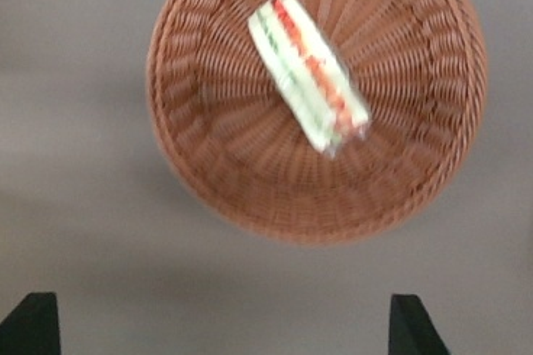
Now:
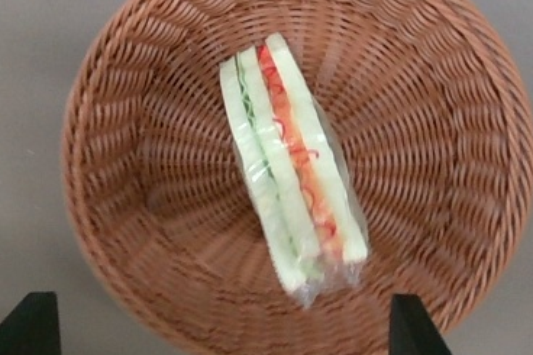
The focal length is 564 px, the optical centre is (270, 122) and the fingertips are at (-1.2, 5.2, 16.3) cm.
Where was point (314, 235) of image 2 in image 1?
[330, 111]
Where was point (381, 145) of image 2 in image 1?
[374, 58]
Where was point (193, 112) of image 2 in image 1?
[233, 58]
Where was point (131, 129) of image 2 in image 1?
[191, 79]
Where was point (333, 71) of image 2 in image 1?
[329, 10]
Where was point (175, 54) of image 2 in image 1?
[214, 18]
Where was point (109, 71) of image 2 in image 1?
[171, 36]
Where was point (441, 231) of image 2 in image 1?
[430, 114]
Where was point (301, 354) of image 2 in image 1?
[343, 221]
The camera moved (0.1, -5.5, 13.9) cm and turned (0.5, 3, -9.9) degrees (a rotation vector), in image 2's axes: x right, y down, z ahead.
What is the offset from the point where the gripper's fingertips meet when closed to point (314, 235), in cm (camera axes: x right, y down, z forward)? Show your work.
In image 1: (330, 111)
Lens distortion: small
With the camera's turn undone = (330, 111) rotated by (-0.5, -3, 9.9) degrees = (301, 124)
Shift in y = 124 − 235 = -111 px
Pixels from centre = 124 − 122 = 2 px
Depth = (focal length × move down − pixels from centre × move ahead) / shift = (564 × (-5.5) − 2 × 13.9) / (-111) = (-3102 − 27.8) / (-111) = -3129.8 / (-111) = 28.2 cm
Right of the camera = (x − centre x) × depth / focal length = (314 − 270) × 28.2 / 564 = 2.2 cm
Down from the camera = (y − centre y) × depth / focal length = (235 − 122) × 28.2 / 564 = 5.6 cm
From the fingertips = (right, down, depth) − fingertips = (2.2, 5.6, 28.2) − (-1.2, 5.2, 16.3) = (3.4, 0.4, 11.9) cm
Between the fingers? no
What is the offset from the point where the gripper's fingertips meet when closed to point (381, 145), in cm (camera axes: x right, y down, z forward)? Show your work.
In image 1: (374, 58)
Lens distortion: small
With the camera's turn undone = (374, 58) rotated by (-0.5, -3, 9.9) degrees = (353, 80)
Shift in y = 80 − 145 = -65 px
Pixels from centre = 80 − 122 = -42 px
Depth = (focal length × move down − pixels from centre × move ahead) / shift = (564 × (-5.5) − (-42) × 13.9) / (-65) = (-3102 − (-583.8)) / (-65) = -2518.2 / (-65) = 38.7 cm
Right of the camera = (x − centre x) × depth / focal length = (381 − 270) × 38.7 / 564 = 7.6 cm
Down from the camera = (y − centre y) × depth / focal length = (145 − 122) × 38.7 / 564 = 1.6 cm
From the fingertips = (right, down, depth) − fingertips = (7.6, 1.6, 38.7) − (-1.2, 5.2, 16.3) = (8.8, -3.6, 22.4) cm
Between the fingers? no
